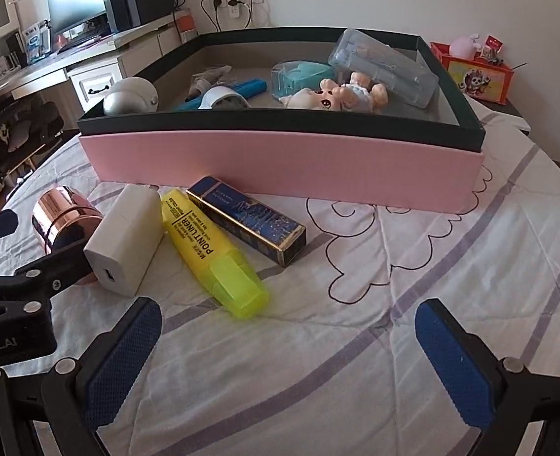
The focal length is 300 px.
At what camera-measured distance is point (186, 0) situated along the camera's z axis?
108.2cm

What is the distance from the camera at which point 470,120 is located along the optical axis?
0.471 feet

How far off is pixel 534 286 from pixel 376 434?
0.382ft

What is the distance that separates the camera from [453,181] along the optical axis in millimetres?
152

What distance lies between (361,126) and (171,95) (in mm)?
231

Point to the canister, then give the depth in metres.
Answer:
[65,218], 0.138 metres

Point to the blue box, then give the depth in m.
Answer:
(247,221), 0.163 m

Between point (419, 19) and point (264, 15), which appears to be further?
point (264, 15)

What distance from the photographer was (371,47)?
20.5 cm

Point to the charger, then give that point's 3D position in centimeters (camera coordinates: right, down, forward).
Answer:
[127,238], at (-7.8, 0.6, 14.2)

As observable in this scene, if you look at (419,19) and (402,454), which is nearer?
(402,454)

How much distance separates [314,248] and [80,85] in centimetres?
124.3

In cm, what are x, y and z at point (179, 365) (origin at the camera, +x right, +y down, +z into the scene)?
(-4.6, 6.2, 12.3)

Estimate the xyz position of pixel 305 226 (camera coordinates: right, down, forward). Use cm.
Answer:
(1.3, -0.1, 15.8)

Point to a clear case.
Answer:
(386,67)

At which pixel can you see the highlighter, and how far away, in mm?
(213, 253), 149 mm

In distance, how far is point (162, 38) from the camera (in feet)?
3.31

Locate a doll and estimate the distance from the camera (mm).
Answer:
(334,95), 198 mm

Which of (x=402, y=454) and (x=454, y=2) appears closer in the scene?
(x=402, y=454)

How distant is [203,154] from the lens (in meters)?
0.18

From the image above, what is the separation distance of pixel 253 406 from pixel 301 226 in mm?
91

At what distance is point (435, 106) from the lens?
214 mm

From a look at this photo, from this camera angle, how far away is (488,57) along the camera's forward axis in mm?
888
